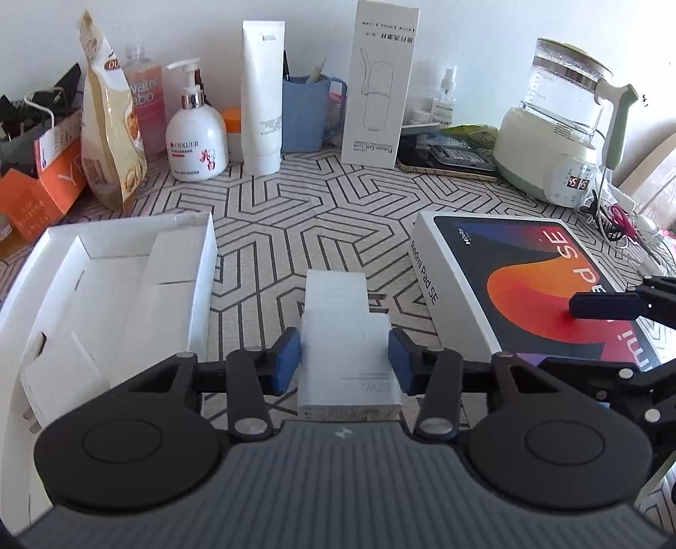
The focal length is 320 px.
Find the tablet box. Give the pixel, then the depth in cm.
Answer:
(528, 287), 19.2 cm

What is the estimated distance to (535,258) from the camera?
0.218 meters

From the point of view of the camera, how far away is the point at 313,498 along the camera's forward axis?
0.042m

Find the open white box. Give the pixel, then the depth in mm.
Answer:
[118,287], 203 mm

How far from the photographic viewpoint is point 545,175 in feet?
1.150

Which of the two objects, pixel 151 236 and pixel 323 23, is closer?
pixel 151 236

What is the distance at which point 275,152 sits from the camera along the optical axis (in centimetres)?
34.6

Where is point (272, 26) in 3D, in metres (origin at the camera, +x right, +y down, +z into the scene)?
(-0.074, -0.250, 0.261)

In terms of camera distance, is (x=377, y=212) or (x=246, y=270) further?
(x=377, y=212)

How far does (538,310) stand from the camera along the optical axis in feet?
0.581

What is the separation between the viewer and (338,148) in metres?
0.438

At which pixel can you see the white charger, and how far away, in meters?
[349, 338], 0.171 meters

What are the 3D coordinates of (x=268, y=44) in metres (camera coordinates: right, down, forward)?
(-0.076, -0.227, 0.267)

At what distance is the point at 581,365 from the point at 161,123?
48.3 centimetres

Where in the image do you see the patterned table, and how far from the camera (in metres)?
(296, 211), 0.304 metres

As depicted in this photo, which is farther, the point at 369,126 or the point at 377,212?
the point at 369,126

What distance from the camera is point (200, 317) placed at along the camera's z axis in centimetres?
17.3

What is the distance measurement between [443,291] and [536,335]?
0.231 feet

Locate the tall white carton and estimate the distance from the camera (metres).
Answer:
(380, 80), 0.321 metres

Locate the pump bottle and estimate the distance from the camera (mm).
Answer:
[197, 139], 303 mm

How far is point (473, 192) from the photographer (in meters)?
0.379

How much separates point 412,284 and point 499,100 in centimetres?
44.9

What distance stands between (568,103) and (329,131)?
0.343 m
